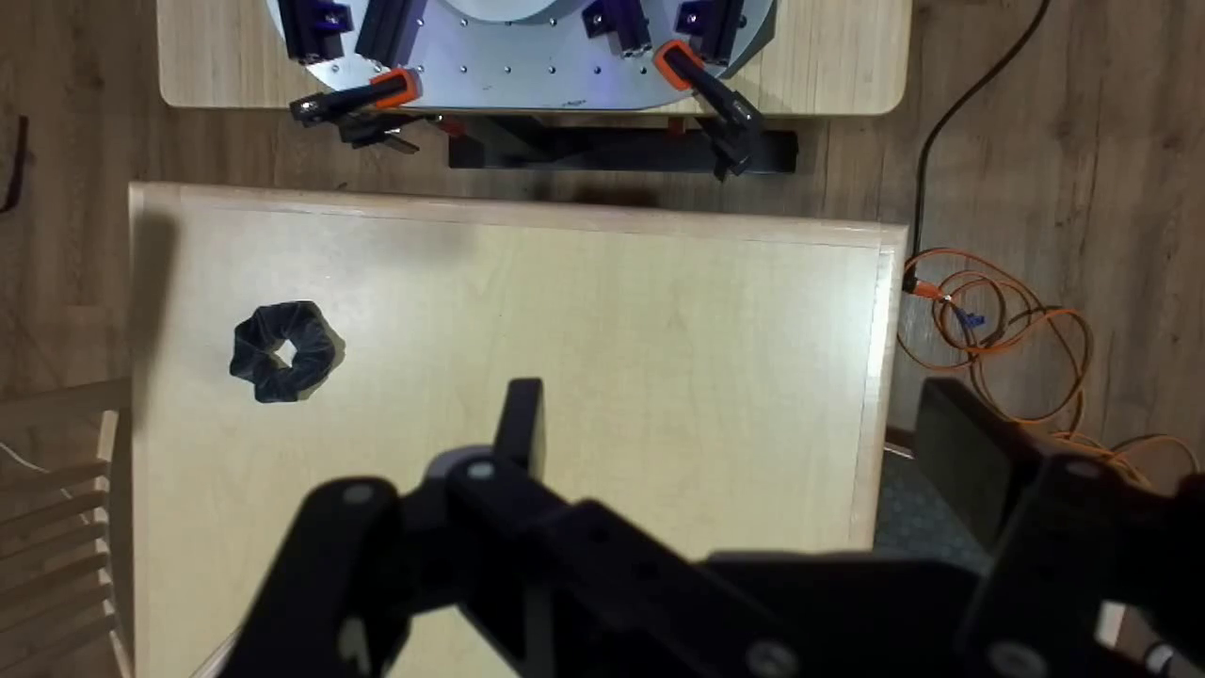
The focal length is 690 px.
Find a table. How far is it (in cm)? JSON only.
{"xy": [660, 320], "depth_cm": 64.2}
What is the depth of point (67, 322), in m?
1.608
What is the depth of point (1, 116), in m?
1.558
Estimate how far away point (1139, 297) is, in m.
1.325
